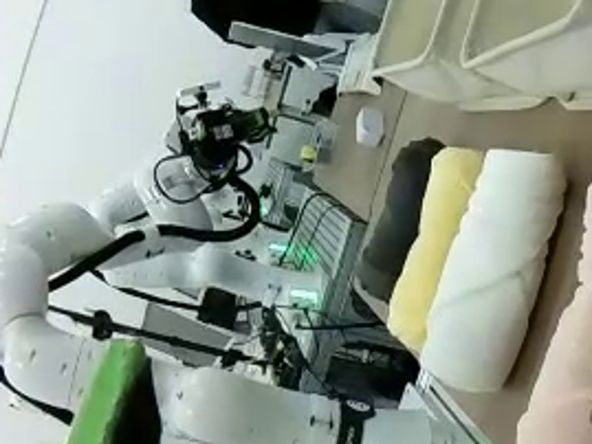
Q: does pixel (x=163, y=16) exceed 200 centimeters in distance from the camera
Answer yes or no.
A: Yes
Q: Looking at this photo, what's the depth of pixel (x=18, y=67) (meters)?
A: 4.773 meters
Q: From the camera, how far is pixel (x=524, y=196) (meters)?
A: 0.647 meters
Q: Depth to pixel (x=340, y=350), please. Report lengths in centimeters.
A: 225.2 centimeters
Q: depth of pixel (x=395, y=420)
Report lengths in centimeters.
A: 119.1 centimeters
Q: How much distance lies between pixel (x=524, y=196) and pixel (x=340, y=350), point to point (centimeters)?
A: 165.3 centimeters
